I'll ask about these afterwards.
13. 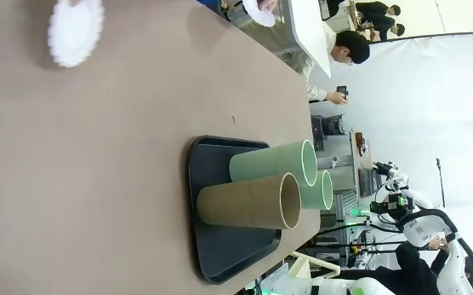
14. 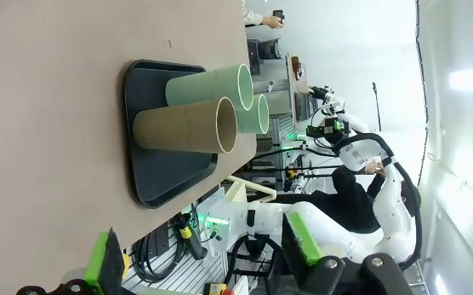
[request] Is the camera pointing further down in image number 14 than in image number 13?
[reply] Yes
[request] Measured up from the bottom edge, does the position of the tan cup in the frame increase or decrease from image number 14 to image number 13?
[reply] Decrease
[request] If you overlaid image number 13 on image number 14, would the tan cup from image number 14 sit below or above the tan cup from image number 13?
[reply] Above
